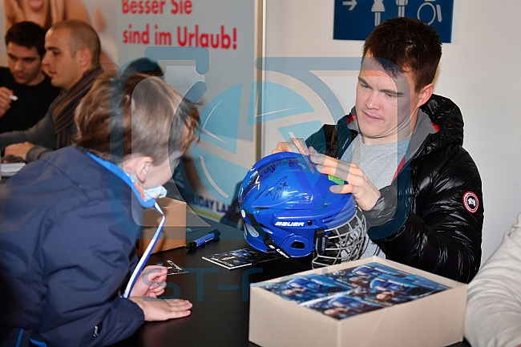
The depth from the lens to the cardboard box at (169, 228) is 2.13 m.
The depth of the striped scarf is 3.00 m.
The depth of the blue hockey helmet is 1.74 m.
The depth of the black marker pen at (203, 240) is 2.17 m.
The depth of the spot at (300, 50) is 3.17 m.
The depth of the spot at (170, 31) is 3.18 m.
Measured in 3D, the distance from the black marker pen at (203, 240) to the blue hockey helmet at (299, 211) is 0.51 m.
